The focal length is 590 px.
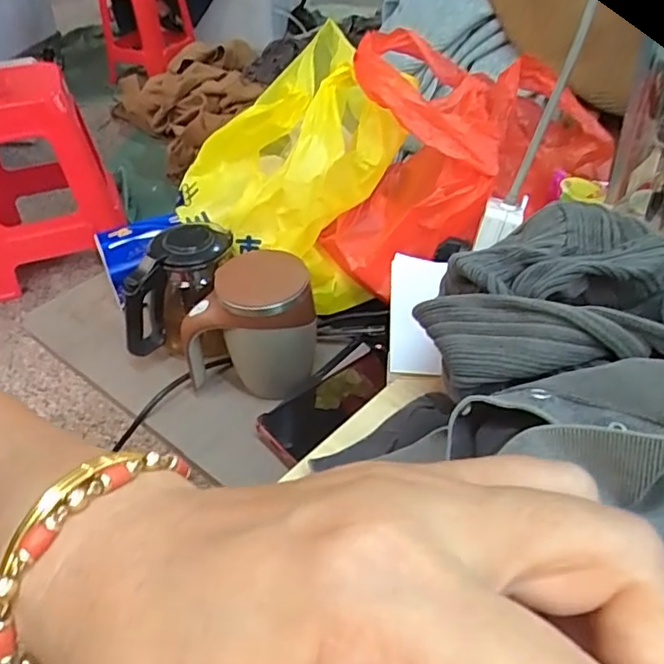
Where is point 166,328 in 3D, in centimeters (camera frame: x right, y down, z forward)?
(-17.9, -0.4, 64.0)

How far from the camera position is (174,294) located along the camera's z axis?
2.063ft

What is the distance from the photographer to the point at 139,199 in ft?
6.72

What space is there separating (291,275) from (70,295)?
35.8 cm

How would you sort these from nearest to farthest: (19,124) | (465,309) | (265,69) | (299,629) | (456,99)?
(299,629), (465,309), (456,99), (19,124), (265,69)

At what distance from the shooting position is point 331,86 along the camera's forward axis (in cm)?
59.3

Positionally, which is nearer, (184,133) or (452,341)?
(452,341)

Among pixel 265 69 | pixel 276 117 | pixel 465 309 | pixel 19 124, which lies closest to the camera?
pixel 465 309

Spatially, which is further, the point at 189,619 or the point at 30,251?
the point at 30,251

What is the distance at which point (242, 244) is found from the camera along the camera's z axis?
2.070 ft

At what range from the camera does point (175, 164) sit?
1.95 metres

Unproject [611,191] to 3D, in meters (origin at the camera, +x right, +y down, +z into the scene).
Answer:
(0.249, -0.125, 0.528)

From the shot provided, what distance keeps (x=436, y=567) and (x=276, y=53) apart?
198.8 centimetres

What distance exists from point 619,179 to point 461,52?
0.38 metres

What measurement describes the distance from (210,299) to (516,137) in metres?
0.42

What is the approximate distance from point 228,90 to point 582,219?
1695 mm

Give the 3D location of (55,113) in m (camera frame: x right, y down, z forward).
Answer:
(-0.658, -0.522, 1.414)

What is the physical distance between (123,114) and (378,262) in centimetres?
204.2

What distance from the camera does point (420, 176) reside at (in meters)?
0.67

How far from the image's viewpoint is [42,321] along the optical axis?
73.7cm

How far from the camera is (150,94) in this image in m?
2.09

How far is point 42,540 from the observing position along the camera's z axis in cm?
14.2

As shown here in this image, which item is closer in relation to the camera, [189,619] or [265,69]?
[189,619]
